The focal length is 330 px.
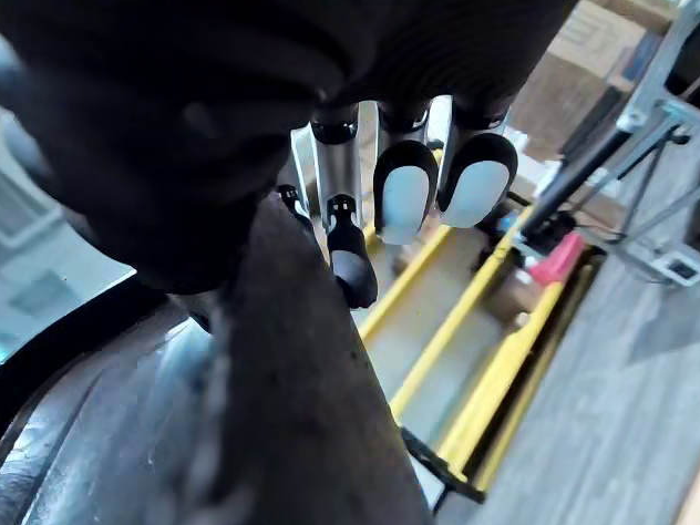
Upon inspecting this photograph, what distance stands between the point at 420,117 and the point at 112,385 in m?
0.17

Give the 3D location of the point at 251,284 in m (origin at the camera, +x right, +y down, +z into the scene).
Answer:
(-0.024, 0.005, 0.082)

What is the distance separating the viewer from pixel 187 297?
8.5cm

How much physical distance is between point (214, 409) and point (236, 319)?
0.02 m

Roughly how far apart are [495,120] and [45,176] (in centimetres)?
10.1

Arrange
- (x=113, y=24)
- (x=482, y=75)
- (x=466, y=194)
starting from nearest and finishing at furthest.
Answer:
(x=113, y=24), (x=482, y=75), (x=466, y=194)

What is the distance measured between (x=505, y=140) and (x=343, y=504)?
4.25 inches

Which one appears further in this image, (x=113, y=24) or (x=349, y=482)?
(x=349, y=482)

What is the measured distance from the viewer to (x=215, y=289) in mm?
82

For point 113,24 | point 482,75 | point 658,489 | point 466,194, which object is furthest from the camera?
point 658,489

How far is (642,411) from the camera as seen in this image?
114.1 centimetres

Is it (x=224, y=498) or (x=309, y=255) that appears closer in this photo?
(x=224, y=498)

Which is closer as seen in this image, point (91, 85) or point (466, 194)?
point (91, 85)

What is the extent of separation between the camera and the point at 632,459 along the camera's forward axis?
1.05 meters

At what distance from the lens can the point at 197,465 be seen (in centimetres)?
7.6

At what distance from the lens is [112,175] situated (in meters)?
0.05

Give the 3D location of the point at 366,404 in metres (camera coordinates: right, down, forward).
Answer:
(0.004, 0.037, 0.087)

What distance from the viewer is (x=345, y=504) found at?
70 mm

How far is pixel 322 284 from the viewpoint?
0.319 feet

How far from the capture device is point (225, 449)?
73mm

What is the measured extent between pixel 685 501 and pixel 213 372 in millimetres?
1270

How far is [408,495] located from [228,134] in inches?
3.52

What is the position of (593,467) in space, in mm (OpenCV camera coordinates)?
(865, 732, 1178)
